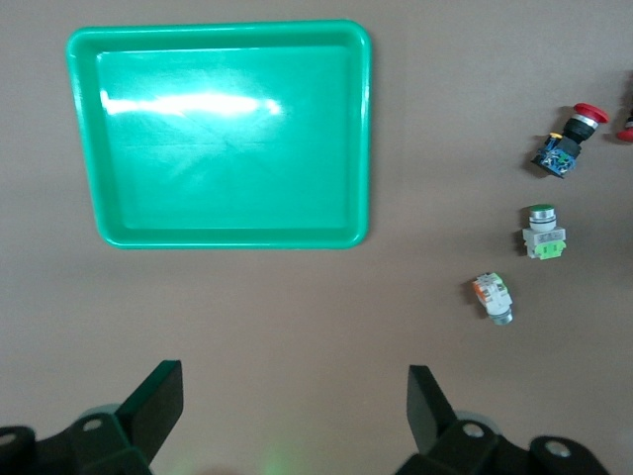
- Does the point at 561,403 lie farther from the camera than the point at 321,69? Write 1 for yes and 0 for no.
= 1
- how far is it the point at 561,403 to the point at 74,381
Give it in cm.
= 72.6
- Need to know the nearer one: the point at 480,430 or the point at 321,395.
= point at 480,430
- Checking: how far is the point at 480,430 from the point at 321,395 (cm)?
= 49.8
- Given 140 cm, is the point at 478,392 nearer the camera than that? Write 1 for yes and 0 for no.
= 1
